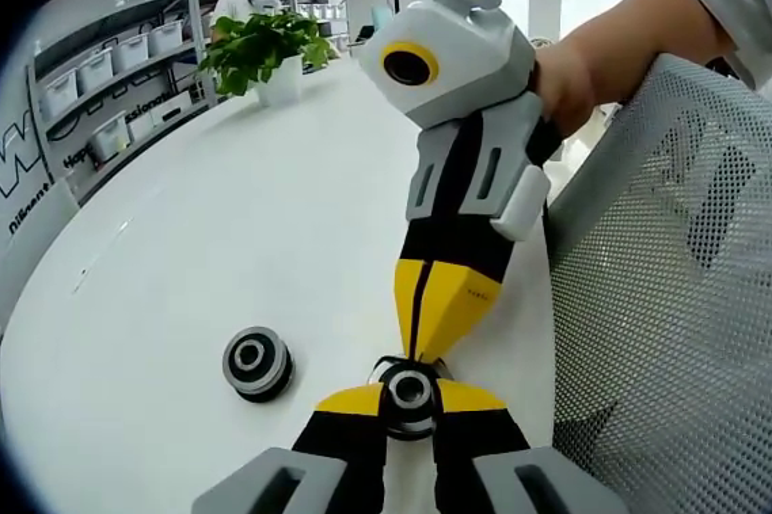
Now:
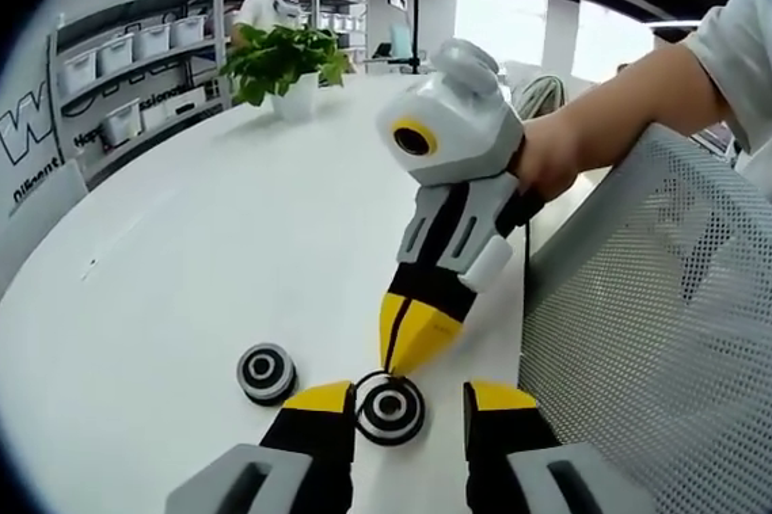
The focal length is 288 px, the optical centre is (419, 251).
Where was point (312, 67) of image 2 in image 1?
[295, 50]
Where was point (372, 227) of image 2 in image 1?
[370, 192]
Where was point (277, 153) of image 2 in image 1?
[265, 137]
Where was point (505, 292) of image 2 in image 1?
[526, 247]
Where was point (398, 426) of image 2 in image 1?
[420, 419]
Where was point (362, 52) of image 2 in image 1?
[345, 38]
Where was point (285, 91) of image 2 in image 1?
[268, 77]
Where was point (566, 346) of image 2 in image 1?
[602, 302]
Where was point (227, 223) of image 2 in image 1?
[214, 209]
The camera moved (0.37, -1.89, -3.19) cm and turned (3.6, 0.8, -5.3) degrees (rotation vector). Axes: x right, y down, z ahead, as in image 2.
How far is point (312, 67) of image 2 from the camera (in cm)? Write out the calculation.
Same point in image 1: (295, 50)
Lens distortion: too large to triangulate
Estimated depth ~ 60.2 cm
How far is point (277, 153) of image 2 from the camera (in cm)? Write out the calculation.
Same point in image 1: (265, 137)
Lens distortion: too large to triangulate
Estimated depth ~ 48.2 cm
